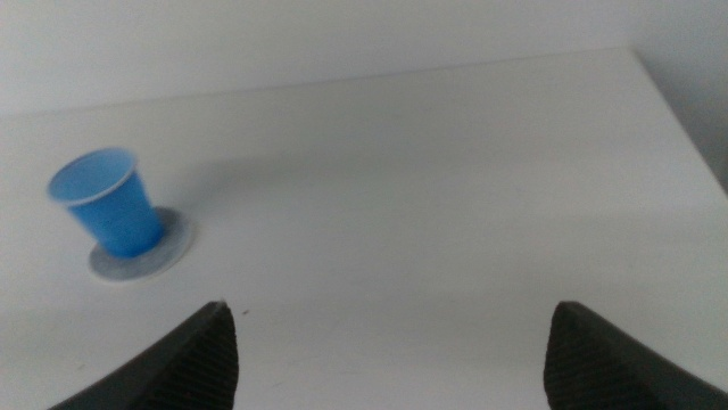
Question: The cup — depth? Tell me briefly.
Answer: Around 41.9 cm.

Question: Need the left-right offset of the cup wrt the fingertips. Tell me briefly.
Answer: Just about 22.3 cm to the left.

